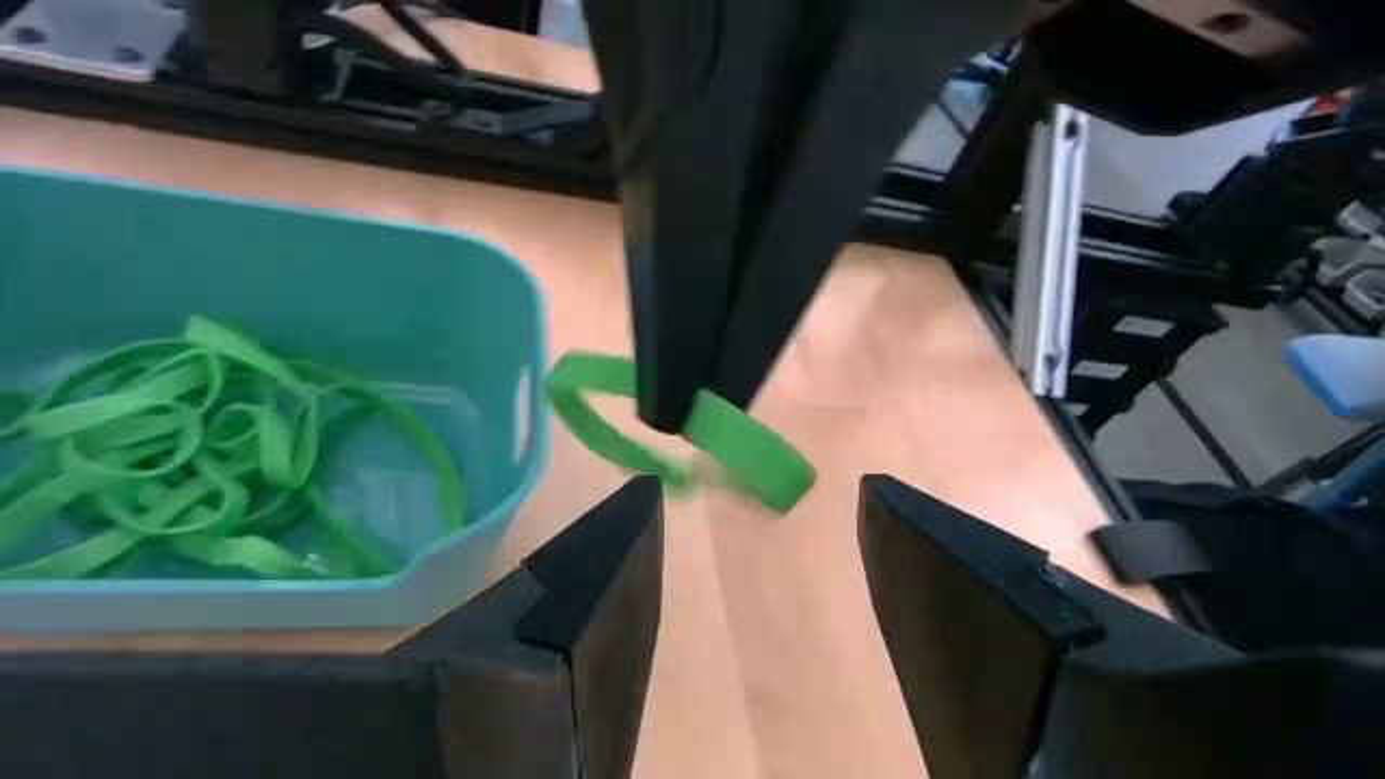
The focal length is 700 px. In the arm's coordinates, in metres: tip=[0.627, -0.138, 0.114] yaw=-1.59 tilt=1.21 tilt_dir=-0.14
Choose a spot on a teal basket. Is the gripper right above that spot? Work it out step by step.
Teal basket: at (468, 293)
Going straight down, the gripper lands at: (619, 771)
Offset right in the picture ≈ -0.067 m
Offset up in the picture ≈ 0.110 m
Picture right, in the arm's axes = (cos(yaw), sin(yaw)) = (cos(-1.59), sin(-1.59)) = (-0.019, -1.000)
Picture up, in the arm's axes = (-sin(yaw), cos(yaw)) = (1.000, -0.019)
Move = offset right · picture right + offset up · picture up = -0.067 · (-0.019, -1.000) + 0.110 · (1.000, -0.019) = (0.111, 0.065) m
Goal = tip + move = (0.627, -0.138) + (0.111, 0.065) = (0.738, -0.073) m
Distance to move = √(0.111² + 0.065²) = 0.129 m
Lined up (within 0.02 m)? 0.129 ≥ 0.02, so no
